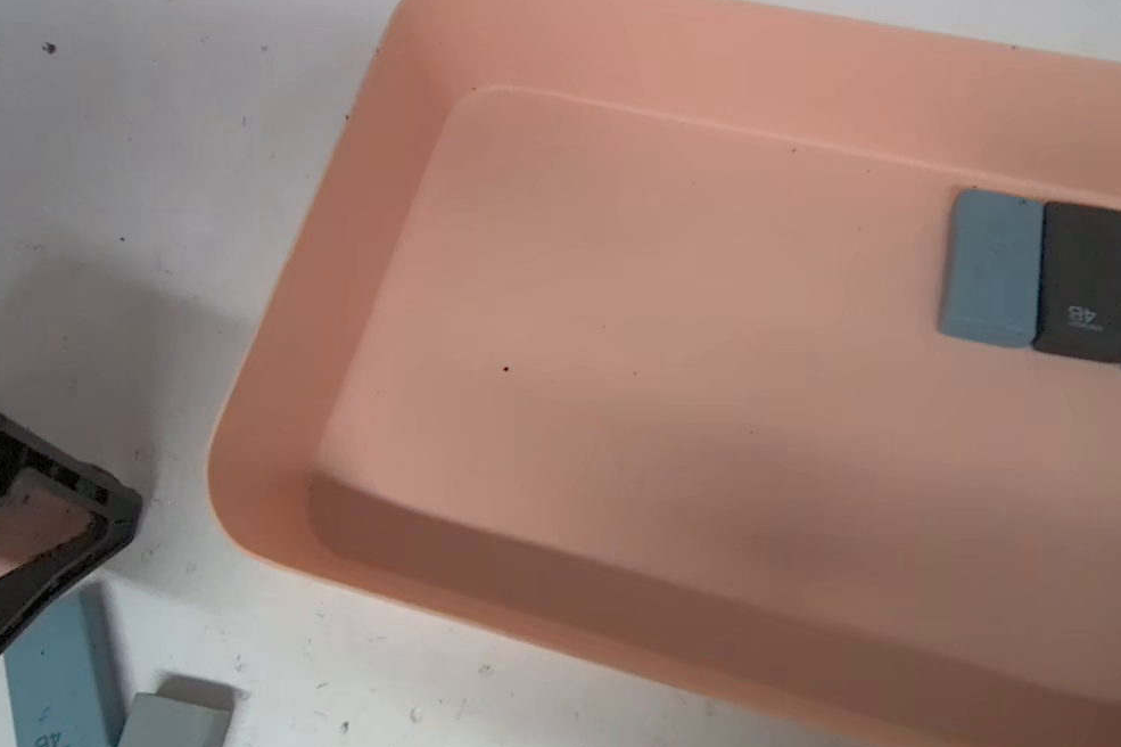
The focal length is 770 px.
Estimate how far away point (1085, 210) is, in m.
0.23
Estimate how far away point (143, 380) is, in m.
0.25
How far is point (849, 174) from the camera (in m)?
0.26
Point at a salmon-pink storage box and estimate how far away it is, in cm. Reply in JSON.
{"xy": [613, 416], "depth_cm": 23.3}
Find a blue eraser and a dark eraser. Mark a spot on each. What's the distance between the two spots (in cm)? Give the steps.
Blue eraser: pixel (992, 269), depth ≈ 22.9 cm
Dark eraser: pixel (1091, 302), depth ≈ 22.3 cm
Gap in the image plane ≈ 2.8 cm
Depth gap = 22.9 − 22.3 = 0.6 cm
Total distance = √(gap in the image plane² + depth gap²) = √(2.8² + 0.6²) = 2.9 cm
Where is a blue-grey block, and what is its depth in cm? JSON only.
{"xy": [67, 700], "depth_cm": 21.0}
